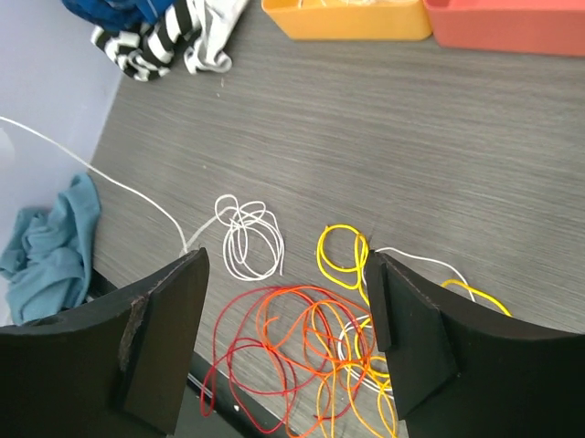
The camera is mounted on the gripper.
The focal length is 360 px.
With the camera unmoved, the horizontal direction the orange bin at <528, 26> must move in to be centred is left.
The horizontal direction the orange bin at <528, 26> must move in the image to reach the yellow bin at <303, 18> is left.
